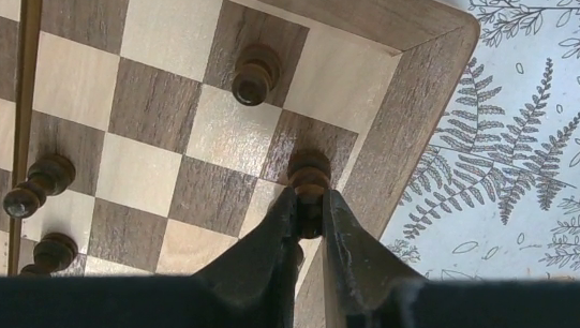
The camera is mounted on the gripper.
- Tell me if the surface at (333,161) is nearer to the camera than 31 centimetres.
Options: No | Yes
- Yes
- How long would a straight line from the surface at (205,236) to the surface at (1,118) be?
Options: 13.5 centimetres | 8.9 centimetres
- 8.9 centimetres
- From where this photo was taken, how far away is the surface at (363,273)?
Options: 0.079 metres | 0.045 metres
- 0.079 metres
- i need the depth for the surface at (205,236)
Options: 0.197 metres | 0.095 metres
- 0.197 metres
